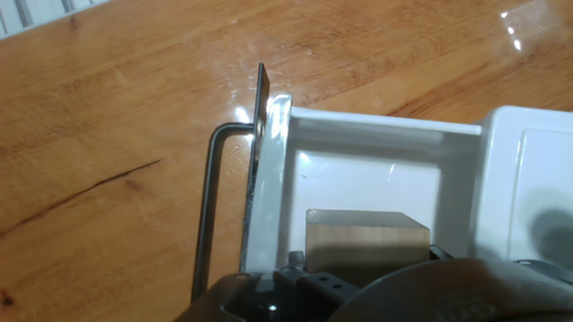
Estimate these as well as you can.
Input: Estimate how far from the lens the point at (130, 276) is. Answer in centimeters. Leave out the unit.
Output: 39.1
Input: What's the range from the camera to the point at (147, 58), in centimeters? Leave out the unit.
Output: 40.2
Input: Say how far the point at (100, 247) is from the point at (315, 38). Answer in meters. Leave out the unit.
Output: 0.292
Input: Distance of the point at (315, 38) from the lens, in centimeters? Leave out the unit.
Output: 40.2
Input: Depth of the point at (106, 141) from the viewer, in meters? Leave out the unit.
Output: 0.398
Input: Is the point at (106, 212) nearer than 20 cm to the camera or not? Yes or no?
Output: No.
